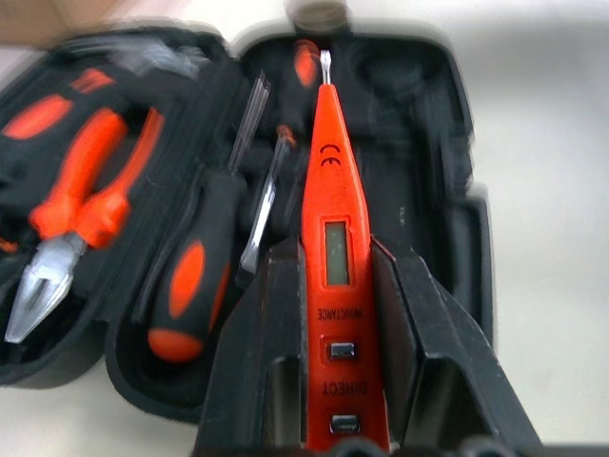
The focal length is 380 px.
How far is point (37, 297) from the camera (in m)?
0.154
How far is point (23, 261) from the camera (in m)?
0.168
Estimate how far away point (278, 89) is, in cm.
22.3
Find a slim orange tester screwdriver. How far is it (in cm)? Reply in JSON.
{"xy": [345, 399], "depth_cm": 7.5}
